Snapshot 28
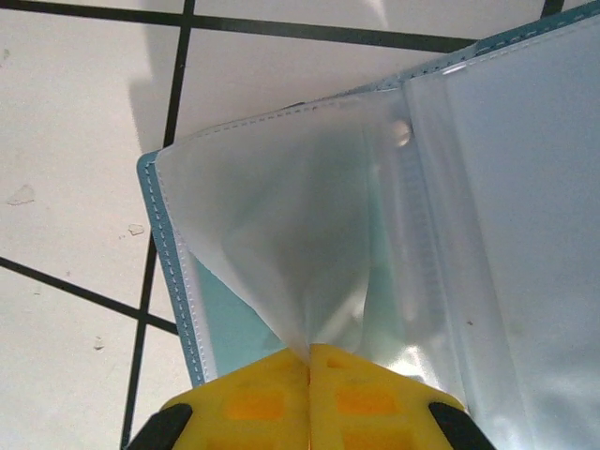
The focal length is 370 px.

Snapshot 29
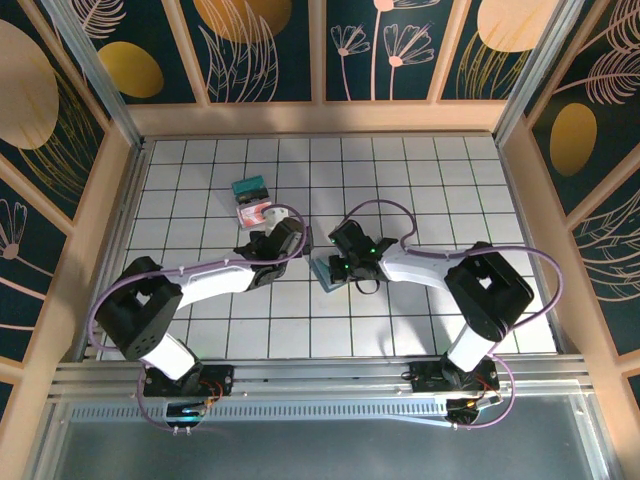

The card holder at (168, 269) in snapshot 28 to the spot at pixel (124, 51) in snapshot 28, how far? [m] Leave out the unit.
0.075

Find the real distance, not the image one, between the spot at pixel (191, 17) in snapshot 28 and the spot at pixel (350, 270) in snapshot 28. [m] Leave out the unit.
0.092

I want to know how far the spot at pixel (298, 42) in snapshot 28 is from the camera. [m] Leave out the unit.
0.105

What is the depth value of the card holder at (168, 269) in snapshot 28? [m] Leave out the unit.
0.124

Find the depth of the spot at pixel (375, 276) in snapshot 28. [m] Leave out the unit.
0.104

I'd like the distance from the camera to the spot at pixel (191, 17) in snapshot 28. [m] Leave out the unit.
0.115

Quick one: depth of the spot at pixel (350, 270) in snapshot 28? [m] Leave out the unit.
0.106

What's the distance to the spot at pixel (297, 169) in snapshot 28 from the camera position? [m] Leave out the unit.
0.106

